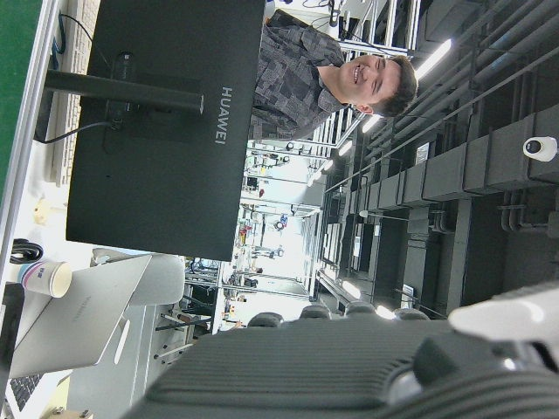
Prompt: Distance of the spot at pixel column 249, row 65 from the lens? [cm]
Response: 73.5 cm

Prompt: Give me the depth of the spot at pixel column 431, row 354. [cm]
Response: 8.0 cm

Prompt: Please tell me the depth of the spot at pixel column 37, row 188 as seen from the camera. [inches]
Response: 30.2 in

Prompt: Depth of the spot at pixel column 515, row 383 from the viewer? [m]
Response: 0.066 m

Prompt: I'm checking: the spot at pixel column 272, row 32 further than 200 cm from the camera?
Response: Nope

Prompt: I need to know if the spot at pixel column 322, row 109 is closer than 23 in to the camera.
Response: Nope

